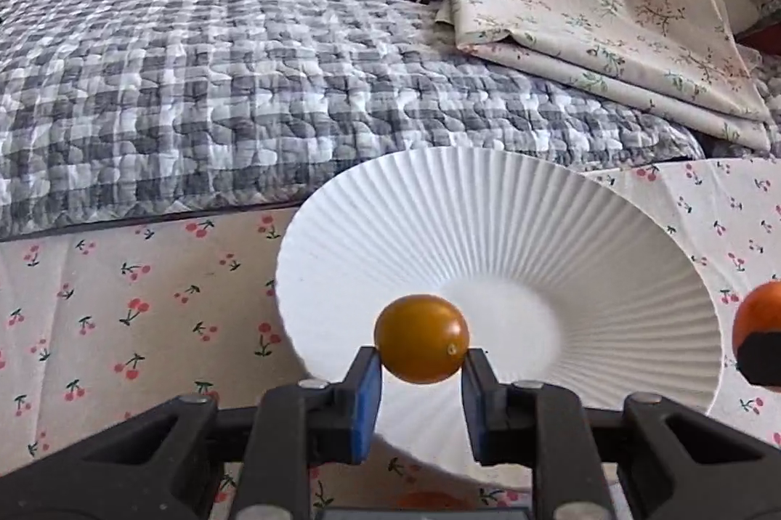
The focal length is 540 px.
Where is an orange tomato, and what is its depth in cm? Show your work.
Location: (419, 332)
Edges: (373, 339), (468, 339)
Apparent span = 468 - 373 = 95 px
True span ≈ 2.7 cm
Depth = focal length · true span / apparent span = 540 · 2.7 / 95 = 15.3 cm
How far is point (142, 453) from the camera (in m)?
0.079
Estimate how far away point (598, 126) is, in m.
0.390
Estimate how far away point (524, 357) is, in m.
0.259
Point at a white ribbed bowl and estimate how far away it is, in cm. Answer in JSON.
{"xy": [568, 287], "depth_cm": 28.9}
